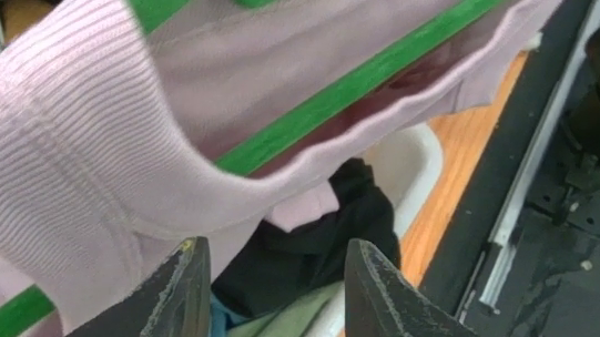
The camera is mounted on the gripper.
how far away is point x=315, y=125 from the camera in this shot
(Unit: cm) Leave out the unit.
22

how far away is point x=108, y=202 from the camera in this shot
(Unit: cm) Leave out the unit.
14

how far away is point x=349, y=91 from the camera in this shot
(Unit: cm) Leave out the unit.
22

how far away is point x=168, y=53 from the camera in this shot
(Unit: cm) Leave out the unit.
15

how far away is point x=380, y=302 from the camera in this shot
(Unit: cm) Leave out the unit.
11

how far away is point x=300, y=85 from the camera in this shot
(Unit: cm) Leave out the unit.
21

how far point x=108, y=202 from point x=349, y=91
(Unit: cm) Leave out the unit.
10

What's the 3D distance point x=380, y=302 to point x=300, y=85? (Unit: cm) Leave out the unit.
11

